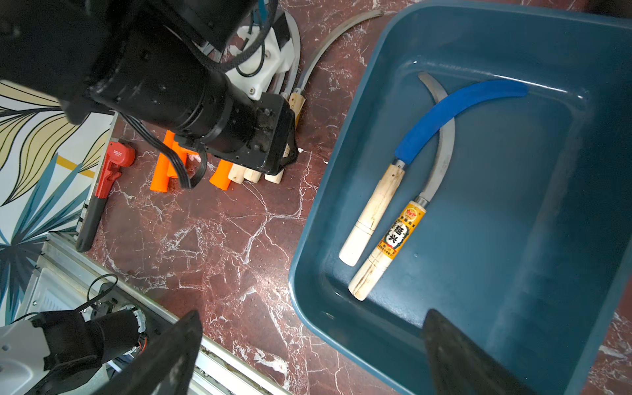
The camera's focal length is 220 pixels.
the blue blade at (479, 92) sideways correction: right: 0.199 m
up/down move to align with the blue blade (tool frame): up: 0.071 m
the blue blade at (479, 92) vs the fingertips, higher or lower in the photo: higher
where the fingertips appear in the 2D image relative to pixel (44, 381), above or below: above
